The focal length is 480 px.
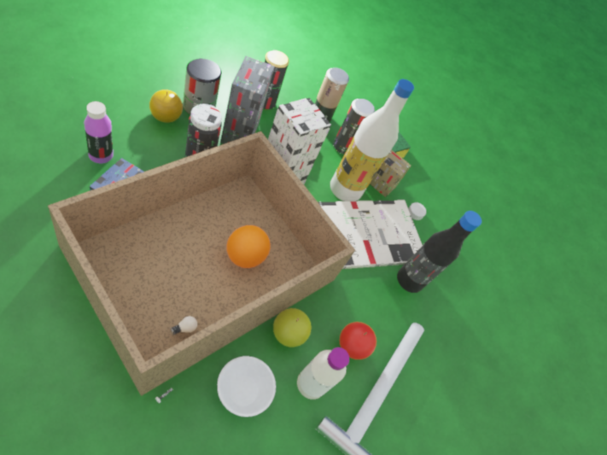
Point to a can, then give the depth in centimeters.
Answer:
[201, 84], 98.1 centimeters

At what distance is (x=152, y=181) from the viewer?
81.9 centimetres

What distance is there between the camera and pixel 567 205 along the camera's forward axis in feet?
4.117

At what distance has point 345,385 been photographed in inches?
32.58

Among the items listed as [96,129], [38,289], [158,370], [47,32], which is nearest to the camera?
[158,370]

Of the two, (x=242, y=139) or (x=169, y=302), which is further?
(x=242, y=139)

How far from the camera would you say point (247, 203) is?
0.972 meters

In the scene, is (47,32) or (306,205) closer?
(306,205)

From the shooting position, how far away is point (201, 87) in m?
0.988

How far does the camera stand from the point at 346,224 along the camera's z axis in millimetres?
1004

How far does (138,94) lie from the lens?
105.2 centimetres

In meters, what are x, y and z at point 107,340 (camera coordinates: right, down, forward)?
(-0.311, 0.179, 0.758)

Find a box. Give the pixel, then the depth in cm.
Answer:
[299,135], 85.7 cm

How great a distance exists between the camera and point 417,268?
91.3 cm

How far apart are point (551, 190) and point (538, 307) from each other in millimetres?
384

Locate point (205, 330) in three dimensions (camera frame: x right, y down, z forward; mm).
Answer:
(-141, 149, 687)

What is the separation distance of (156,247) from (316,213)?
11.66 inches

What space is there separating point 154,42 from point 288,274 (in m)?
0.682

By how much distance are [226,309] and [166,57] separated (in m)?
0.658
